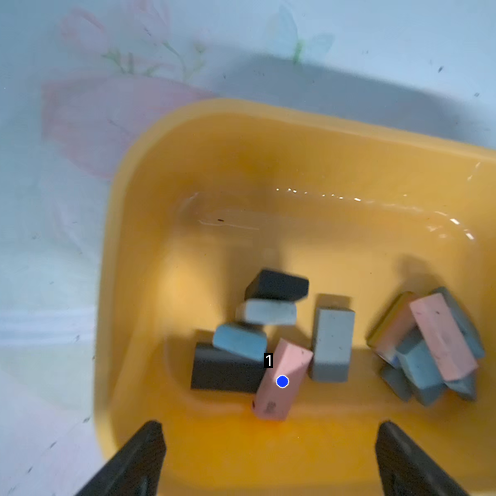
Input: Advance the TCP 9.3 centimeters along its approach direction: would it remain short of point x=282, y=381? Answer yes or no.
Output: no
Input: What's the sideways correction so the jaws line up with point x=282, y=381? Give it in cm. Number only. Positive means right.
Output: +0.6
